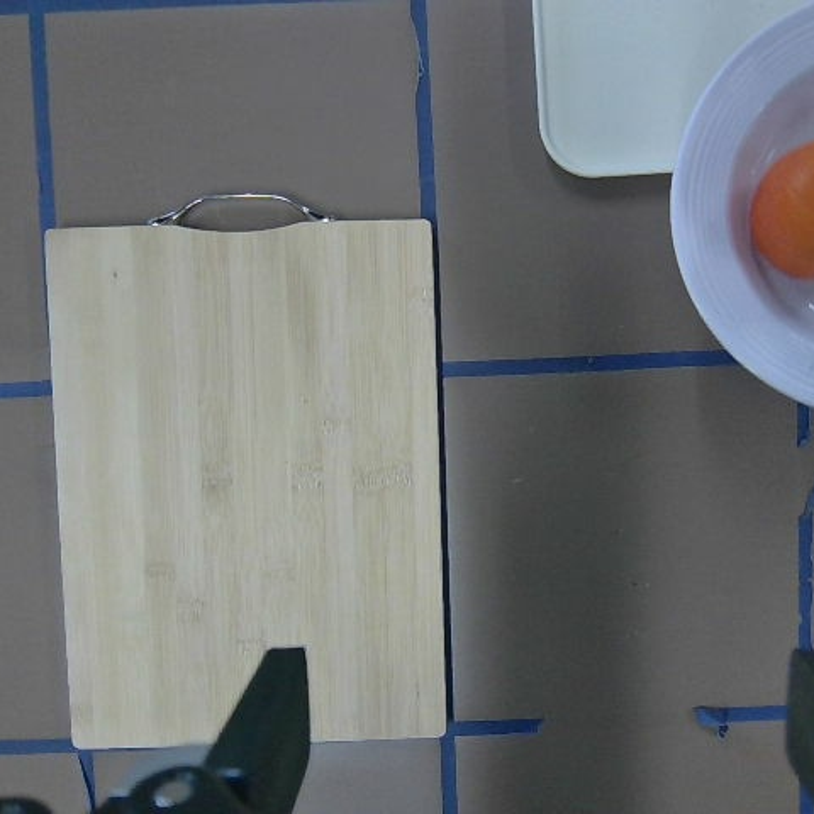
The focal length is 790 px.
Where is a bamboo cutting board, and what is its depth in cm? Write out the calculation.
Location: (245, 377)
Edge pixels: (59, 488), (439, 477)
Size in pixels = √((439 - 59)² + (488 - 477)²) = 380 px
True size ≈ 24.0 cm
Depth = focal length × true size / size in pixels = 790 × 24.0 / 380 = 49.9 cm
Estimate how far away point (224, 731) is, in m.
0.118
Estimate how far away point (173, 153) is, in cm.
49.8
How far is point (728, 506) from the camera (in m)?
0.510
